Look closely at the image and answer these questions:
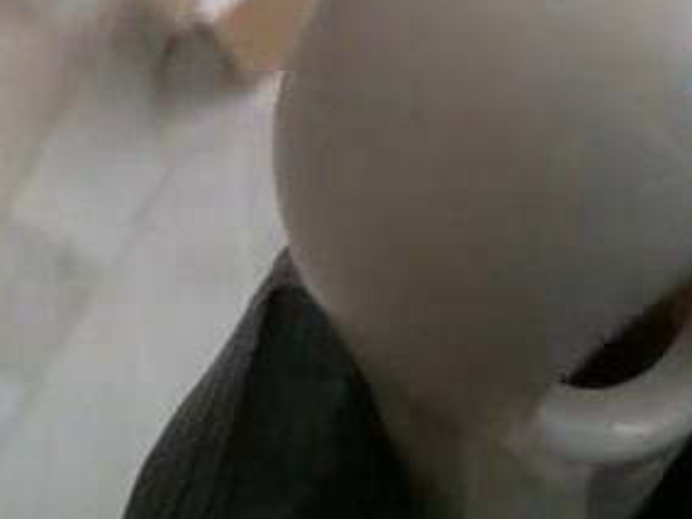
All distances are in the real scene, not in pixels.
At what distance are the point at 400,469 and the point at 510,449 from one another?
11 mm

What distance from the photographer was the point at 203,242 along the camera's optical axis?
0.916 metres

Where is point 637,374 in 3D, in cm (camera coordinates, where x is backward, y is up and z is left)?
(-6.1, -0.7, -1.8)

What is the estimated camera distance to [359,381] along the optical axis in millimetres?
68

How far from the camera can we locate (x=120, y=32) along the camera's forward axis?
96.0cm

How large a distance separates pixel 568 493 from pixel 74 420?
0.872 metres

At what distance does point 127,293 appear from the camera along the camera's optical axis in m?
0.906

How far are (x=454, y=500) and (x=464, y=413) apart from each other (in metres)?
0.011

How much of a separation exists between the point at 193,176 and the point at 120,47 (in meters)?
0.150

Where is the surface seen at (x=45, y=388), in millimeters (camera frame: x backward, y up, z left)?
(-895, -110, 260)

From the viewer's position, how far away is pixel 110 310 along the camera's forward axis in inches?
35.59

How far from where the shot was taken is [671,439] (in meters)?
0.061

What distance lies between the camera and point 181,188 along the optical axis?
92.6 centimetres

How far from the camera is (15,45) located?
0.953m

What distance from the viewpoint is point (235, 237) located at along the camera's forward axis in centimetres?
91.7

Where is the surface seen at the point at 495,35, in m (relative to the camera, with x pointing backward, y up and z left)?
(-0.060, 0.014, -0.009)
